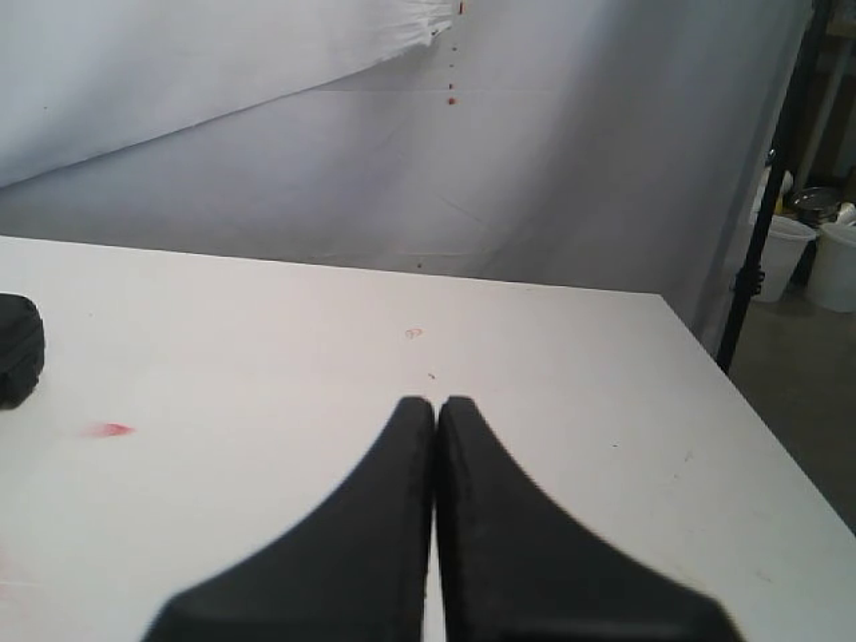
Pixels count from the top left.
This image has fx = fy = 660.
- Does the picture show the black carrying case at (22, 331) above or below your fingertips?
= Above.
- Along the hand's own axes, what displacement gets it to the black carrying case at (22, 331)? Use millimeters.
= 262 to the left / 100 down / 300 forward
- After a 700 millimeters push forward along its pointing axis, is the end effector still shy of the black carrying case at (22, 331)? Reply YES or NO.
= NO.
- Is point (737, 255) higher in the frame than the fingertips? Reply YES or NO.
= YES.
